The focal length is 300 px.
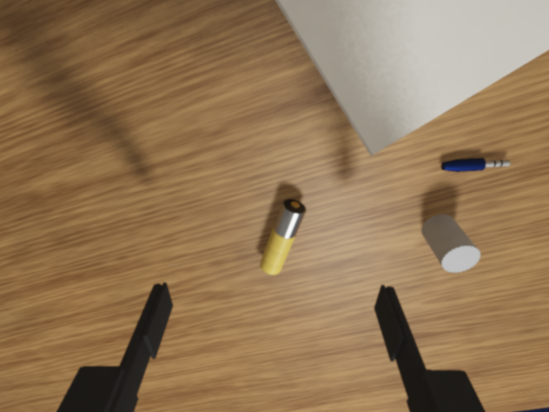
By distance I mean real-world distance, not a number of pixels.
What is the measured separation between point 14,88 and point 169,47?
0.254 ft

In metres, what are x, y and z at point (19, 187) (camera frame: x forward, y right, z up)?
(0.172, -0.144, 0.011)

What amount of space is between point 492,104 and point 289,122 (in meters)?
0.098

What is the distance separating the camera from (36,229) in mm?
190

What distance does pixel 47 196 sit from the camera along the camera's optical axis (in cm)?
17.6

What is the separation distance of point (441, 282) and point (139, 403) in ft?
1.063

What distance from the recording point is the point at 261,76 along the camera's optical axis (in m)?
0.139

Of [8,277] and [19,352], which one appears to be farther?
[19,352]

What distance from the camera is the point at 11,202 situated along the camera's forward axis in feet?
0.584

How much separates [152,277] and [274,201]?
0.107 metres

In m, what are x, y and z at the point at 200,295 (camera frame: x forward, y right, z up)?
(0.226, -0.055, -0.067)

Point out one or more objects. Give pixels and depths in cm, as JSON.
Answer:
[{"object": "plug", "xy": [472, 164], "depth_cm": 15.7}, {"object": "cap", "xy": [450, 243], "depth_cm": 16.5}, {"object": "battery", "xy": [282, 235], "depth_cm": 17.5}]

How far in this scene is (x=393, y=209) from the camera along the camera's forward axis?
0.181 metres

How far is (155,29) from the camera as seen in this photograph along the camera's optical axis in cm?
12.8

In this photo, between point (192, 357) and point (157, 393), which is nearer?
point (192, 357)

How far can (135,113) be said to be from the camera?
0.488 ft

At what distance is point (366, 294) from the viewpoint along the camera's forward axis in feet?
0.738

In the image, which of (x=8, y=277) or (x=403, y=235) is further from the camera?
(x=8, y=277)
